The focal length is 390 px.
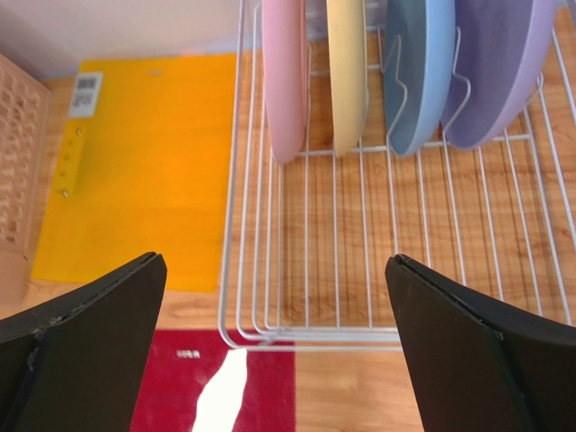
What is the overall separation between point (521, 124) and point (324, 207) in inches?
8.94

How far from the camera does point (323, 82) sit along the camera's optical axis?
47.9 cm

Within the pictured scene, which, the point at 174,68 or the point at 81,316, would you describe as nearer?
the point at 81,316

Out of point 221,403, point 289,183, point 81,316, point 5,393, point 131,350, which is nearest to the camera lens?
point 5,393

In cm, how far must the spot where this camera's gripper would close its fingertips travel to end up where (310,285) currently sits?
27.4

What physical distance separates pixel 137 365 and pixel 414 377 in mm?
87

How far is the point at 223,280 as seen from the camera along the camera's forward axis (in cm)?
42.9

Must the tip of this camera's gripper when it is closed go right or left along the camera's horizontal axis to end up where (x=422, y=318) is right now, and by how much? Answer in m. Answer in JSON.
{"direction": "right", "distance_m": 0.045}

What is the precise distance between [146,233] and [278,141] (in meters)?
0.22

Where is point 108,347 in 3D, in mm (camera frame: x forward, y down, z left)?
(100, 35, 47)

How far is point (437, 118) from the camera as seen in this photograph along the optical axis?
30.5 centimetres

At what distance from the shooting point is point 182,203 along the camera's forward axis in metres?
0.47

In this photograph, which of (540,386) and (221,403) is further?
(221,403)

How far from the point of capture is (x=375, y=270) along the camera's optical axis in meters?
0.41

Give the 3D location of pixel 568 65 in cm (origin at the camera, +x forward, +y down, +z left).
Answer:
(42.6, -16.4, -30.4)

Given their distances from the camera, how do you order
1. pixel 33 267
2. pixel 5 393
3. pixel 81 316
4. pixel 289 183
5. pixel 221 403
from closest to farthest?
pixel 5 393 → pixel 81 316 → pixel 221 403 → pixel 289 183 → pixel 33 267

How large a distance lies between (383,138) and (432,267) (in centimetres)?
15.3

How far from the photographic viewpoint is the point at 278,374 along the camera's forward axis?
395 millimetres

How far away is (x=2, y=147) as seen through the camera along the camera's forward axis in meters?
0.48

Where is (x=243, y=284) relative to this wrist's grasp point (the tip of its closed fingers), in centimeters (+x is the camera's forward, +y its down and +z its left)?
(28.1, 6.0, 4.4)

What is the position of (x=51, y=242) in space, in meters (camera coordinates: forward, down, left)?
(0.477, 0.034, 0.300)

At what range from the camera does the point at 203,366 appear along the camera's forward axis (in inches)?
16.16

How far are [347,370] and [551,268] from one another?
219 millimetres

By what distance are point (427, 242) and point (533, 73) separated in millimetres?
183

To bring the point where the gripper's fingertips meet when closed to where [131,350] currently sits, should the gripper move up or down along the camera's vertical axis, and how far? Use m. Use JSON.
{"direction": "down", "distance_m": 0.024}

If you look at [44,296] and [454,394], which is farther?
[44,296]

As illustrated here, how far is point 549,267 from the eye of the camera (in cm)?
37.6
